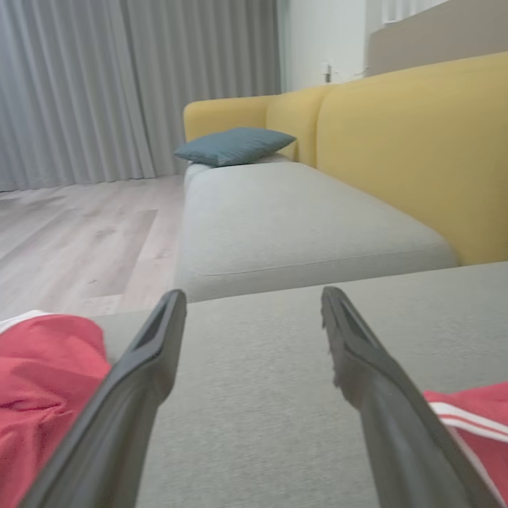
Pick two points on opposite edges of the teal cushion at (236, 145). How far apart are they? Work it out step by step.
Physical size ≈ 64.2 cm
Opposite edges: (175, 153), (294, 139)
Size in pixels = √((294 - 175)² + (153 - 139)²) = 120 px
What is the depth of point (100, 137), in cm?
343.1
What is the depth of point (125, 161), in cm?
355.4
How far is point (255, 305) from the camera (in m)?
0.44
